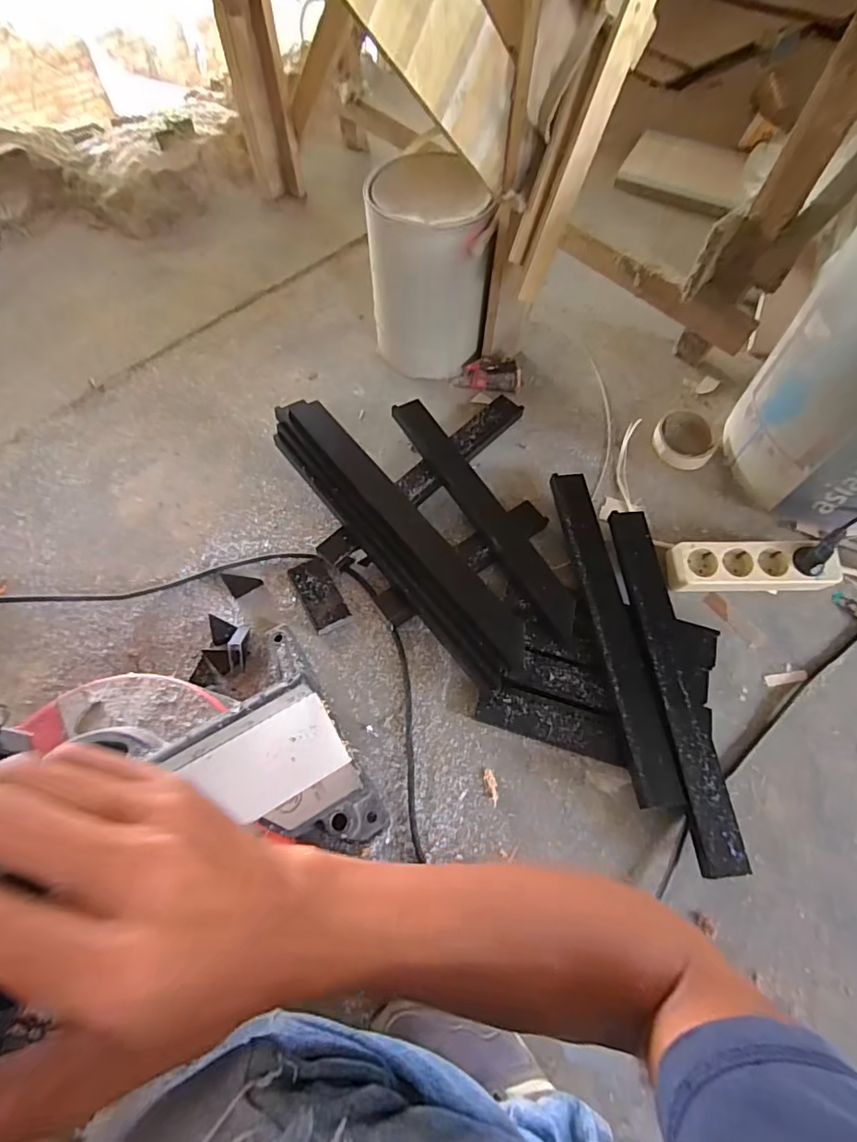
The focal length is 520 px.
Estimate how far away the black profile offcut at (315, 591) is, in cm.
66.9
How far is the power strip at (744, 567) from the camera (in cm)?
68.2
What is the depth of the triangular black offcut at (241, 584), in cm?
68.3
